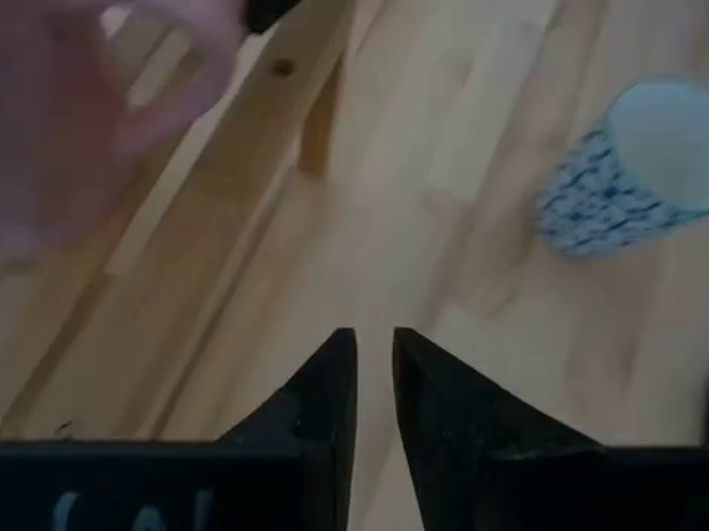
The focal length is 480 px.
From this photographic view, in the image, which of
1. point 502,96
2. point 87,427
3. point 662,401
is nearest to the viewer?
point 87,427

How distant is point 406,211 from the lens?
0.351 m

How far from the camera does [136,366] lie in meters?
0.133

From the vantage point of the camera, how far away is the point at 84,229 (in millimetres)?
138

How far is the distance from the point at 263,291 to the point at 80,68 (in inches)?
8.96

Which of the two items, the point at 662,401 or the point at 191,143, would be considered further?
the point at 662,401

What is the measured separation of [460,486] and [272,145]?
128 millimetres

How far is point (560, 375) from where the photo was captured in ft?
1.092

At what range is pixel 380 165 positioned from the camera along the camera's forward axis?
1.177 feet

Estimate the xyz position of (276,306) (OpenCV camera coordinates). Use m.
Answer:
(-0.052, 0.027, 0.315)

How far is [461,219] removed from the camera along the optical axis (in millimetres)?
356

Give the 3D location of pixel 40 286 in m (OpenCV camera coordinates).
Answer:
(-0.093, 0.006, 0.136)

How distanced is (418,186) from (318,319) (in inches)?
4.94

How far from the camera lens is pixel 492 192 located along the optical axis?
368 mm

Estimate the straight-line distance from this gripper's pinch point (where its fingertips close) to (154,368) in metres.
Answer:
0.071

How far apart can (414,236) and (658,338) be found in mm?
192

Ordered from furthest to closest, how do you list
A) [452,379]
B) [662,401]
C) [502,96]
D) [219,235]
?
1. [502,96]
2. [662,401]
3. [219,235]
4. [452,379]

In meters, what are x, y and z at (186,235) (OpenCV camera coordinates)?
(-0.052, -0.009, 0.147)

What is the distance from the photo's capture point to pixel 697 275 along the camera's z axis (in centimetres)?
37.4

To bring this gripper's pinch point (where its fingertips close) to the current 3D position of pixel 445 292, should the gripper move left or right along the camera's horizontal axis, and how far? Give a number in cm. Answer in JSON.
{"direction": "right", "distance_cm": 5.7}

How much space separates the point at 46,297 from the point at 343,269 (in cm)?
21.2

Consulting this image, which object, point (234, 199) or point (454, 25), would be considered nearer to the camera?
point (234, 199)

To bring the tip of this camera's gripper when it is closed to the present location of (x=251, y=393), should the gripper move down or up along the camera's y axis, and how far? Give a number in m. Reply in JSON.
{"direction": "down", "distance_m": 0.060}

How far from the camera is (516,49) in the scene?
16.32 inches

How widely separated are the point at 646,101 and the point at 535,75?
5.77 inches

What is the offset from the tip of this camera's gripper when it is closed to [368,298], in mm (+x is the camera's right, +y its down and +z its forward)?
(4, 3, 218)
